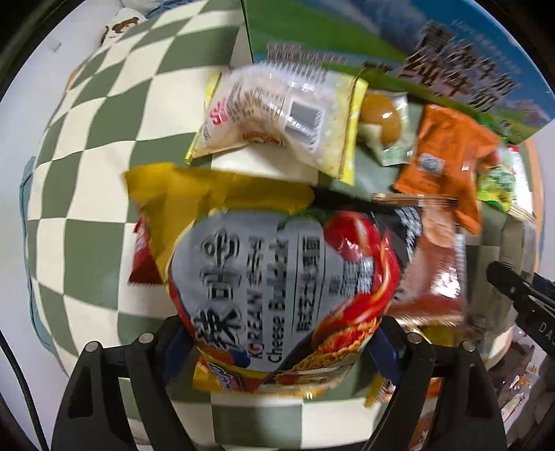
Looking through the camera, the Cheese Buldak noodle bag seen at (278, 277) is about 6.5 cm away.
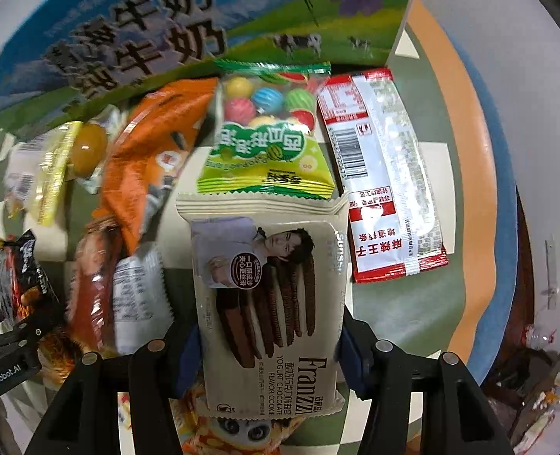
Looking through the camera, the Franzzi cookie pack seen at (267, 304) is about 8.4 cm away.
